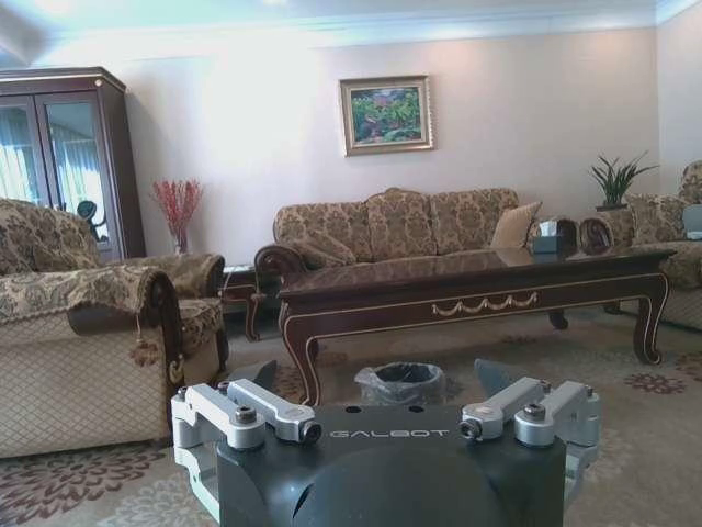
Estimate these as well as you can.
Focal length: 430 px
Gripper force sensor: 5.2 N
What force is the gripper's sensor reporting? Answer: The gripper's force sensor is reporting 5.2 N.
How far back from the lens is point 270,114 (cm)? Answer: 370 centimetres
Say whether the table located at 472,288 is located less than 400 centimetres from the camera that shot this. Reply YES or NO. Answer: YES
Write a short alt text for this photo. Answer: A robot gripper faces a living room with ornate patterned sofas and a long dark wooden coffee table.
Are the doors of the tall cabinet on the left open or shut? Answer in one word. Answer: Shut
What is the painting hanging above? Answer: The painting is on the wall above the patterned sofa at the back of the room.
